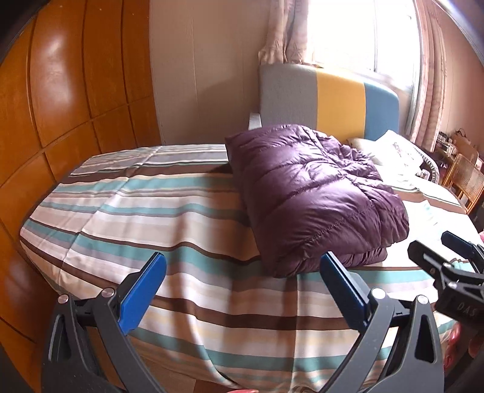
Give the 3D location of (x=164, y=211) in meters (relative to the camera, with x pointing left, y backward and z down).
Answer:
(0.143, -0.327, 0.017)

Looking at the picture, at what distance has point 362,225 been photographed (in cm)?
16.9

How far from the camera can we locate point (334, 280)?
0.08m

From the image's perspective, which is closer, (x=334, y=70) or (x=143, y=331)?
(x=143, y=331)

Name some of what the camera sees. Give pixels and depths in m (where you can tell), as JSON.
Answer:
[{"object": "striped bed", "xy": [157, 212], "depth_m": 0.327}, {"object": "wicker chair", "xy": [466, 181]}]

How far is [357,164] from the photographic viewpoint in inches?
10.39

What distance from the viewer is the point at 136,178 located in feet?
1.43

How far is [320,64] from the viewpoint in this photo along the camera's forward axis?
968 millimetres

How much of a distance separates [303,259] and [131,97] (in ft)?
4.90

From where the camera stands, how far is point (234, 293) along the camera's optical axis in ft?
0.68

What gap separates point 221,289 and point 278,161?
187mm

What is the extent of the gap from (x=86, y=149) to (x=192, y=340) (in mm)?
1098

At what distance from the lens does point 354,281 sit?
2.85 inches

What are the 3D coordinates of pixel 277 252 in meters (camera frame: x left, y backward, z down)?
(-0.037, -0.183, 0.051)

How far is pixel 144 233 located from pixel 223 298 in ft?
0.58

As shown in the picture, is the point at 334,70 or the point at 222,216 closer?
the point at 222,216

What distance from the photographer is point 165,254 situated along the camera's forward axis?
24.8cm

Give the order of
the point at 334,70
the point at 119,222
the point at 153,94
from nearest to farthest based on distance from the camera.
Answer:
the point at 119,222 → the point at 334,70 → the point at 153,94
